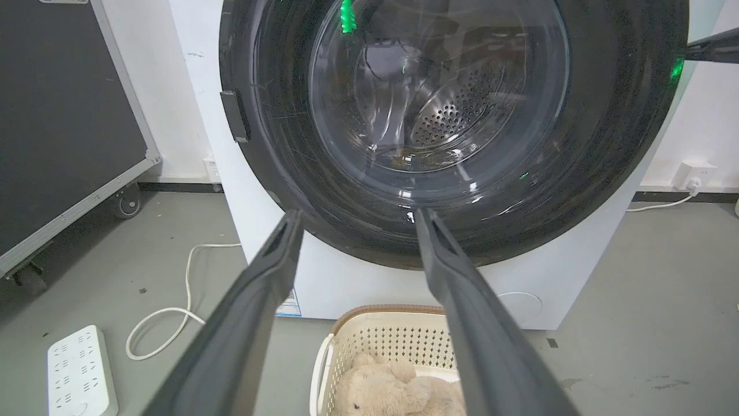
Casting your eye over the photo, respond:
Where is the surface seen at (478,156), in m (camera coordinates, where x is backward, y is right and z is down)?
(-0.419, 0.165, -0.067)

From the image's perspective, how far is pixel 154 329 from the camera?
629 mm

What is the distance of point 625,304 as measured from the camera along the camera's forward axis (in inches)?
25.31

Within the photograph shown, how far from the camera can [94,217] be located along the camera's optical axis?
3.401 feet

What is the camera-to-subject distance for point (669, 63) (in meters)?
0.259

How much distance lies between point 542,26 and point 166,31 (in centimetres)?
101.4

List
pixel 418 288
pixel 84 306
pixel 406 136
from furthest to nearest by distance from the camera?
pixel 84 306, pixel 418 288, pixel 406 136

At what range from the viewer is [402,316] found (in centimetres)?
48.1

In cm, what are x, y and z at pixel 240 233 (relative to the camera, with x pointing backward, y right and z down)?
(-48.3, -21.9, 5.4)

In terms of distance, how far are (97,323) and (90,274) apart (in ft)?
0.732

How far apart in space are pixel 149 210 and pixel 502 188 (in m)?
1.225

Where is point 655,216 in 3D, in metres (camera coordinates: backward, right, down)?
(-0.906, 0.971, 0.047)

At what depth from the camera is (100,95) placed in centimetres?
82.0

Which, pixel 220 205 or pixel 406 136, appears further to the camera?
pixel 220 205

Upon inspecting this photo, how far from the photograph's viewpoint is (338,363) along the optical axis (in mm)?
448

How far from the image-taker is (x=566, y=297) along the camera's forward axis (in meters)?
0.509

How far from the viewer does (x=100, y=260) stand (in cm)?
83.1

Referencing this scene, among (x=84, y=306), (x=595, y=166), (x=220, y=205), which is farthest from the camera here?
(x=220, y=205)

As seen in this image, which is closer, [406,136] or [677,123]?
[406,136]

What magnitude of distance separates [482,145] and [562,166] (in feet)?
0.353

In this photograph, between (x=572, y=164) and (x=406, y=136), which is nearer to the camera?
(x=572, y=164)

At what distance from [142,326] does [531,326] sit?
2.813 feet

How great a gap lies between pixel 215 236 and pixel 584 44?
989mm
